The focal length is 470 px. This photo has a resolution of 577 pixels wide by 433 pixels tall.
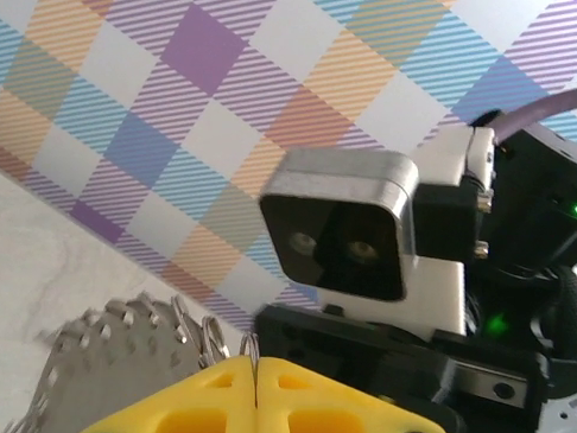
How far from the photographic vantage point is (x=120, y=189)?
0.705 meters

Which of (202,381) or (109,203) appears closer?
(202,381)

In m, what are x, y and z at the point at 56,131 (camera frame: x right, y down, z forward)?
(-0.348, -0.128, 0.671)

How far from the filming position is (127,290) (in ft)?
2.049

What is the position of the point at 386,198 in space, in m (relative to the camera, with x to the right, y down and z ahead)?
(0.025, -0.005, 0.124)

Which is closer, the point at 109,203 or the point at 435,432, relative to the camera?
the point at 435,432

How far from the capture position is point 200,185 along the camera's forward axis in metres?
0.693

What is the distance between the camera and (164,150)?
672 millimetres

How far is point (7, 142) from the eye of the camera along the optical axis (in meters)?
0.686

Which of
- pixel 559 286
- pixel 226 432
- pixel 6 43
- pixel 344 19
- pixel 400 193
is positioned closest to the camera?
pixel 226 432

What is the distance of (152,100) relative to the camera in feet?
2.106

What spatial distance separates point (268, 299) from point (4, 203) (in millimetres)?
418

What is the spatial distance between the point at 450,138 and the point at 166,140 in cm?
57.2

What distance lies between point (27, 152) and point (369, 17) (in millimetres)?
536

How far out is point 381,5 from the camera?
0.572m

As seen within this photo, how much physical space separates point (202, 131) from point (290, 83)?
0.463ft

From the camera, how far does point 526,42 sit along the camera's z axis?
58.0 cm
